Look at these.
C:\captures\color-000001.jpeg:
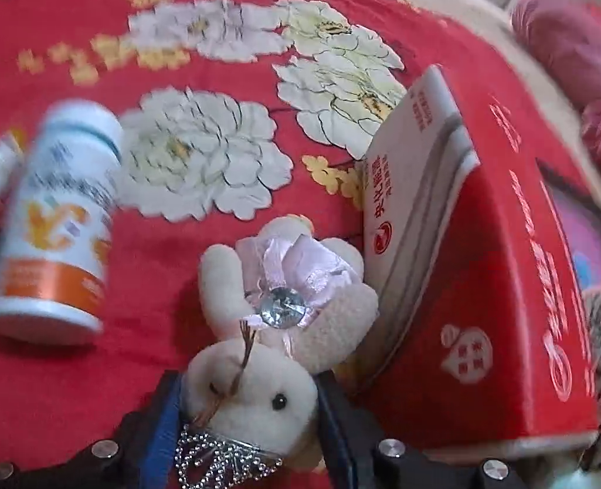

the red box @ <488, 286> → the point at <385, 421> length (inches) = 2.4
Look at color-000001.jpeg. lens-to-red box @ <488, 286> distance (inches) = 4.0
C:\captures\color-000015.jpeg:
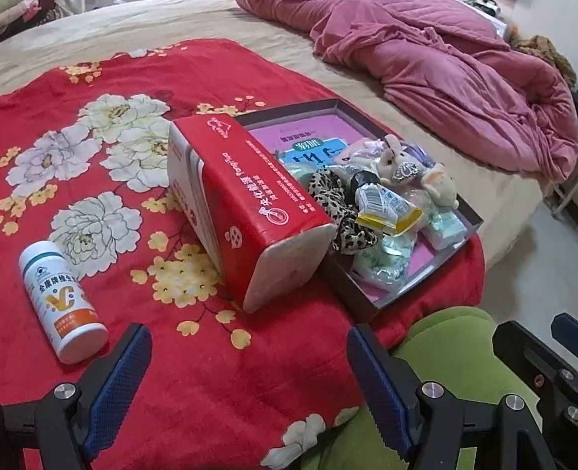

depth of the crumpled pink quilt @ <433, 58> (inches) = 20.0
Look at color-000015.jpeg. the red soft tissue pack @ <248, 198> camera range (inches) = 8.9
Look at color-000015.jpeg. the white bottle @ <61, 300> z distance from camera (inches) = 7.4
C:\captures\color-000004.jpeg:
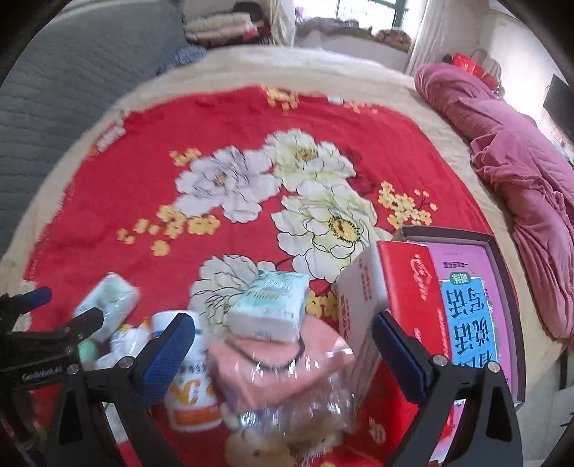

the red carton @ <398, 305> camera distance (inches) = 5.5
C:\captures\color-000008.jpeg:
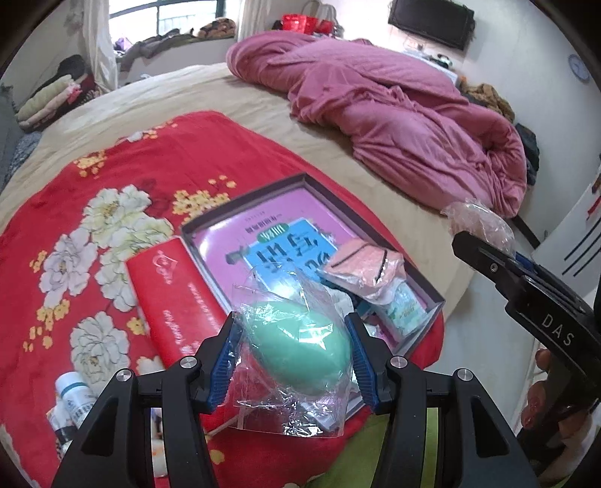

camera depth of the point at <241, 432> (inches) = 7.1
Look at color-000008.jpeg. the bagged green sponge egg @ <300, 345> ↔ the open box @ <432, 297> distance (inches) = 10.5
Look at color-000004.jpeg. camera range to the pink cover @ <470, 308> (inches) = 8.6
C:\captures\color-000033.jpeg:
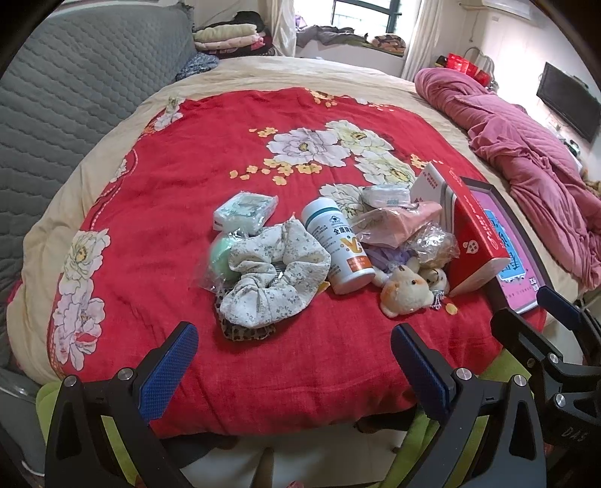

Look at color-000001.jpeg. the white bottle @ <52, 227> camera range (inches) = 4.3
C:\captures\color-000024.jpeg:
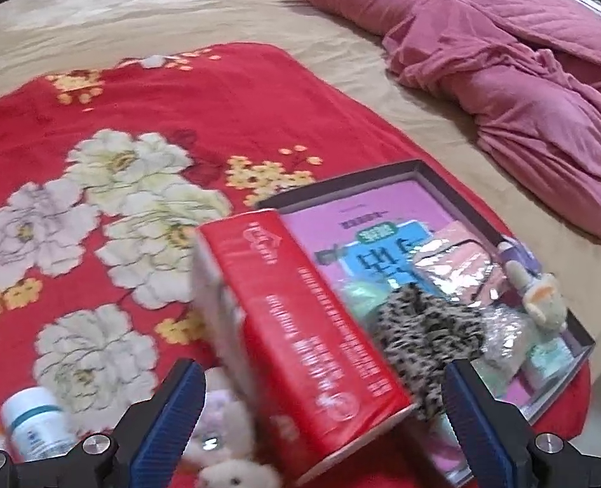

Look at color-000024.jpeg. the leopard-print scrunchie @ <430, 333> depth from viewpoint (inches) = 10.4
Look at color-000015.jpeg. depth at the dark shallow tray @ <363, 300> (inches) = 10.0
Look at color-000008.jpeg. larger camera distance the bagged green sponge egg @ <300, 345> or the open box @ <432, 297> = open box
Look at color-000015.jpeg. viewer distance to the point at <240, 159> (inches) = 10.1
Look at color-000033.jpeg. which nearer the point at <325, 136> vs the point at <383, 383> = point at <383, 383>
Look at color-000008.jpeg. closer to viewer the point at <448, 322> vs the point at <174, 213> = point at <174, 213>
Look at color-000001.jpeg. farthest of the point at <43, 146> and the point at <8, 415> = point at <43, 146>
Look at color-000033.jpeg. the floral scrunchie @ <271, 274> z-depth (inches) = 8.0
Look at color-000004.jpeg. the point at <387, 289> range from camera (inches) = 5.7
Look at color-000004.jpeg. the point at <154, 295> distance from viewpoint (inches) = 8.2
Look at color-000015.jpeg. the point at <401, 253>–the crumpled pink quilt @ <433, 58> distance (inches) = 18.7
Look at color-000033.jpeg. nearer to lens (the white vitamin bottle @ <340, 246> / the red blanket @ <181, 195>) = white vitamin bottle
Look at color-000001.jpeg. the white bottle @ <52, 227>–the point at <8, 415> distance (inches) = 3.1
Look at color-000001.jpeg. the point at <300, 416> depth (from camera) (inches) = 3.8
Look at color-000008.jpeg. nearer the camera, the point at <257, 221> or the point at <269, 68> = point at <257, 221>
